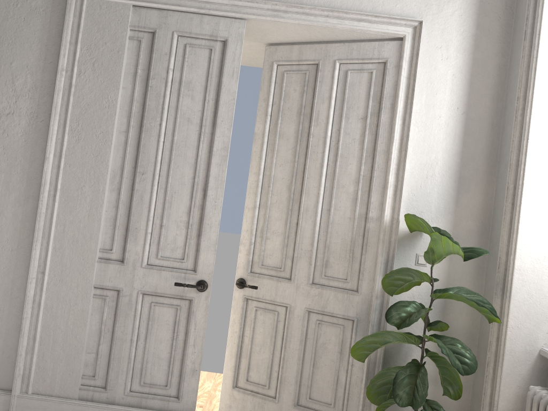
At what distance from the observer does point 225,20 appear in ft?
10.6

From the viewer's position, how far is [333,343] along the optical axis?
3.26m

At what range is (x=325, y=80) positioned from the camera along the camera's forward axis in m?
3.41

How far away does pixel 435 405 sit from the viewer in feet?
8.63

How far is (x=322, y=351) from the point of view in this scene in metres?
3.28

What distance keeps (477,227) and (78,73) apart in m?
2.87

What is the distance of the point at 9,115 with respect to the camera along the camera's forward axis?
3.21 m

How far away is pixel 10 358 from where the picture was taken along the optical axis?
125 inches

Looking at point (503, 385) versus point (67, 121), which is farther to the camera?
point (67, 121)

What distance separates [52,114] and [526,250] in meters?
3.11

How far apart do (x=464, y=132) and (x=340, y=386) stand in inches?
74.7

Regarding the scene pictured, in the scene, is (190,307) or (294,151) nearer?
(190,307)

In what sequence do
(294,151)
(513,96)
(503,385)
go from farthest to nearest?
(294,151), (513,96), (503,385)

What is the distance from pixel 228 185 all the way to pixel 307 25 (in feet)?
137

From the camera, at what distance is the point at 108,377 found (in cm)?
317

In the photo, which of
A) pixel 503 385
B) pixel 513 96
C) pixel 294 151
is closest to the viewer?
pixel 503 385

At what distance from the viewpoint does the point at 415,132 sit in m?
3.18

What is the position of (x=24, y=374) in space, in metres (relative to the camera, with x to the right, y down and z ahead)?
(-1.65, 1.09, 3.15)

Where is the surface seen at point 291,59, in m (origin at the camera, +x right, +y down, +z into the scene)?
(0.13, -1.12, 3.53)

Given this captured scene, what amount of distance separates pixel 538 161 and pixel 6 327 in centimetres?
354

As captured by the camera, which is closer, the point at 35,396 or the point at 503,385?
the point at 503,385

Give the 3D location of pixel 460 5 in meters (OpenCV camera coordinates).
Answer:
(1.26, -1.37, 3.20)

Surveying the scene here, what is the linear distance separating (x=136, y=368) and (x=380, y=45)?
2.76 m
